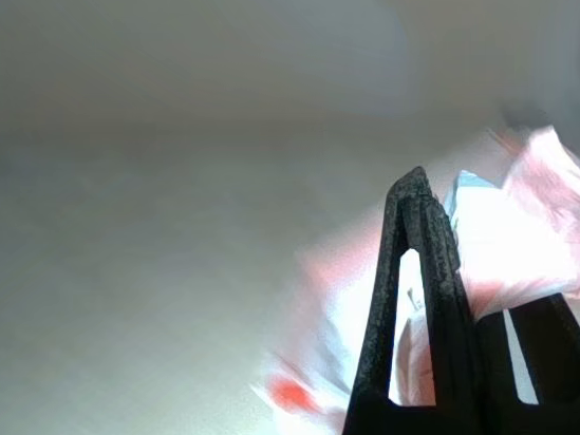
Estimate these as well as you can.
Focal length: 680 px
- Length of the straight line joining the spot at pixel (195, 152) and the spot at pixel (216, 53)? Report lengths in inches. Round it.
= 6
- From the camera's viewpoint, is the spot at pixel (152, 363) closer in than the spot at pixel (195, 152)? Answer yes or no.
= yes
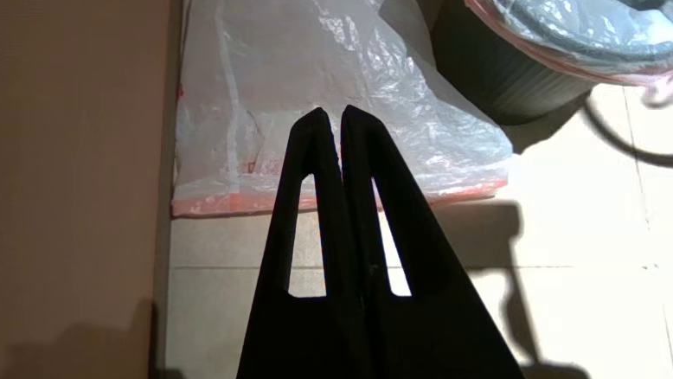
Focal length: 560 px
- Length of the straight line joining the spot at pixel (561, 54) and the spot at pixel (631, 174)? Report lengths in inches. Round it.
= 14
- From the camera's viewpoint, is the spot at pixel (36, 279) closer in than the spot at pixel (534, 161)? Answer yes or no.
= yes
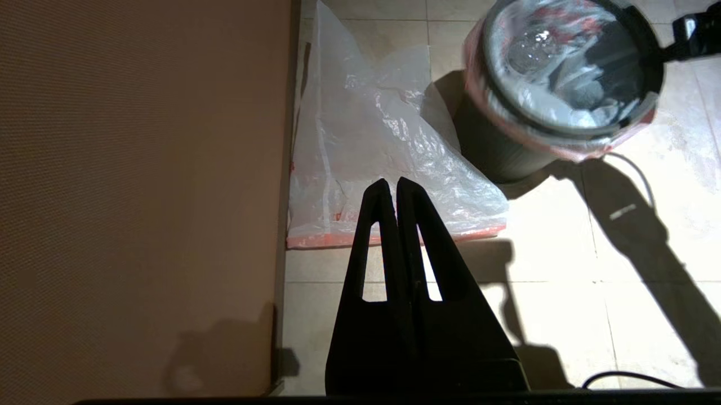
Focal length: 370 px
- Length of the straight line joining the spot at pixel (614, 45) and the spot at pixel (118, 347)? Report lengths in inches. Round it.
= 27
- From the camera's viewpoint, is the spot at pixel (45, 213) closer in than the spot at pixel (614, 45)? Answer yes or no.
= yes
